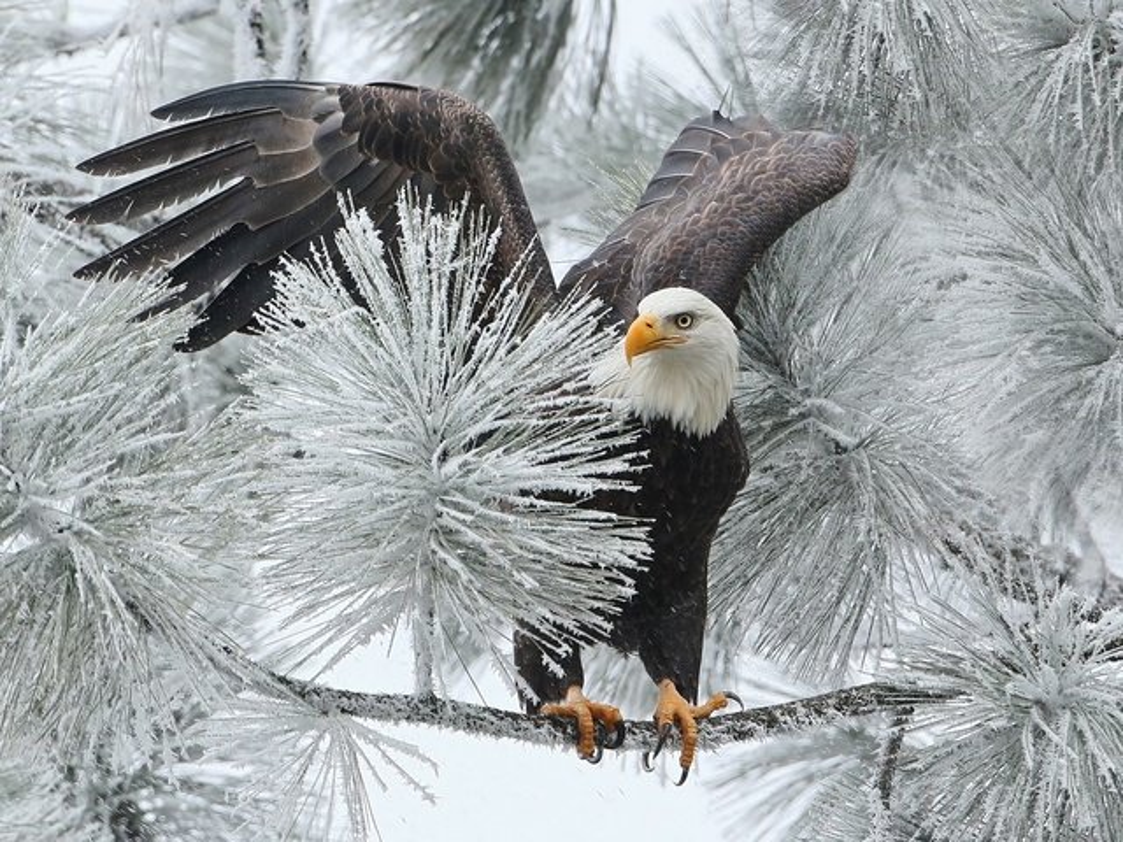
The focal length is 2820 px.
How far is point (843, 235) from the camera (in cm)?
387.3
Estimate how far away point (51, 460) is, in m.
2.778
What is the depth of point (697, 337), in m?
3.448
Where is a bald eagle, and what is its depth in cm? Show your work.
Pixel: (634, 276)
Endpoints: (186, 97), (744, 449)
Apparent span = √((744 − 186)² + (449 − 97)²) = 660 px
True span ≈ 88.0 cm
Depth = focal length × true span / apparent span = 2820 × 88.0 / 660 = 376.0 cm
